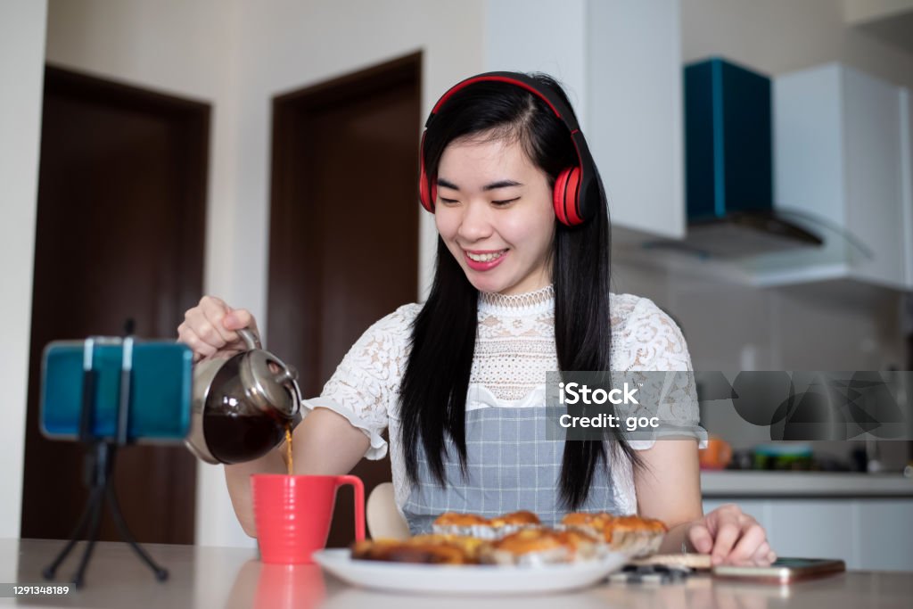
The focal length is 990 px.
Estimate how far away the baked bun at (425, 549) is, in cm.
74.6
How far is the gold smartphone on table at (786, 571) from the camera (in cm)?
87.3
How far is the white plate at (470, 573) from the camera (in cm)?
70.7
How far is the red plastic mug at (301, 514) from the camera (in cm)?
91.4
